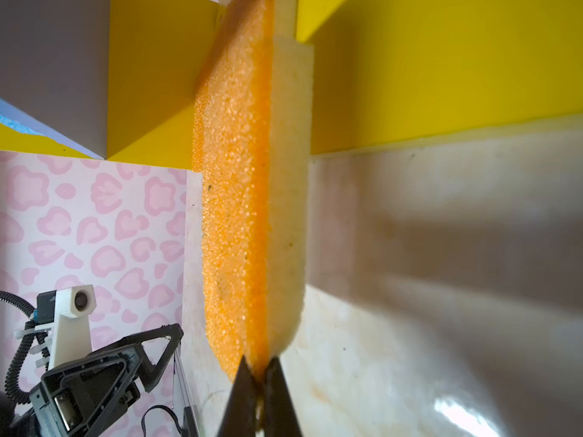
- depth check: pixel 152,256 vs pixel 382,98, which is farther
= pixel 152,256
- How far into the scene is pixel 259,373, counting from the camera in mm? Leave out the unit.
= 81
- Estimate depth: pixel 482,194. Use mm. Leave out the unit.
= 86
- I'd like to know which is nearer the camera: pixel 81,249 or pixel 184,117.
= pixel 184,117
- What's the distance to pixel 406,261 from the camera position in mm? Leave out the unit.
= 107
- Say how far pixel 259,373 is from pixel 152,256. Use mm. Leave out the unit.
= 640
